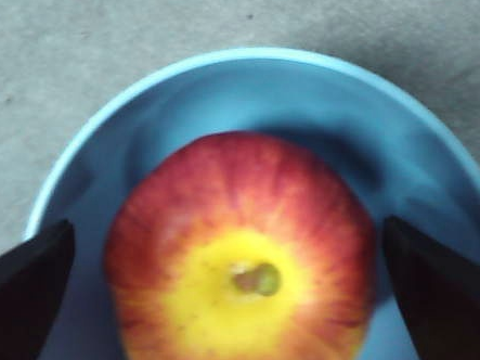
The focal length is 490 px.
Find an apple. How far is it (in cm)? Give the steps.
Position in the image: (240, 248)
Edge pixels: (104, 254), (373, 254)
Size in pixels = 373 − 104 = 269 px
True size ≈ 6.3 cm
Distance from the camera = focal length × true size / size in pixels = 490 × 6.3 / 269 = 11.5 cm
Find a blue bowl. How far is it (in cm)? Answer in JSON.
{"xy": [409, 169], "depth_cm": 13.7}
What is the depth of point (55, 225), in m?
0.119
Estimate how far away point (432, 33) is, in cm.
17.3
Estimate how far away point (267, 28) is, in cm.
18.1
